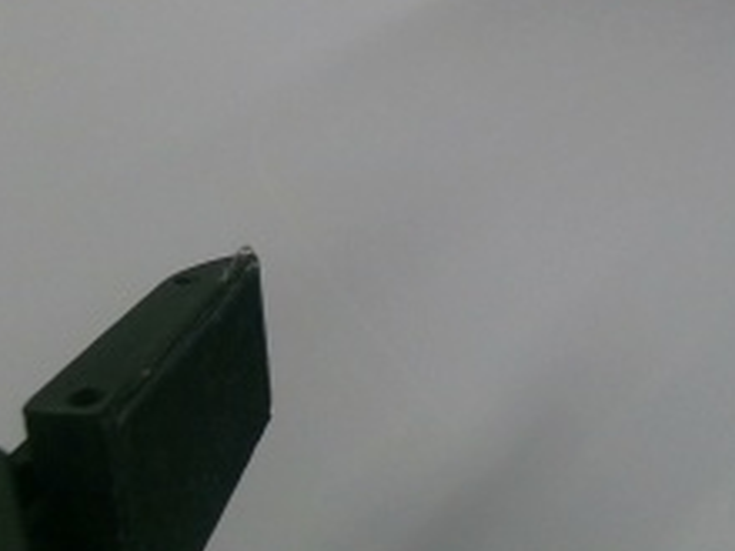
Q: Compute the depth of the spot at x=362, y=338 in camera coordinates. I need it in cm.
A: 18.9
Q: Camera-to-spot at x=111, y=248 range? I need it in cm.
A: 21.8
Q: Distance of the spot at x=285, y=399 from the lens? I need it in cm.
A: 18.0
Q: Checking: how far is the spot at x=28, y=78 from my camera right now? I need it in cm.
A: 27.6
Q: Does the spot at x=15, y=55 appear closer to the camera than the spot at x=288, y=295 in this picture? (yes/no)
A: no
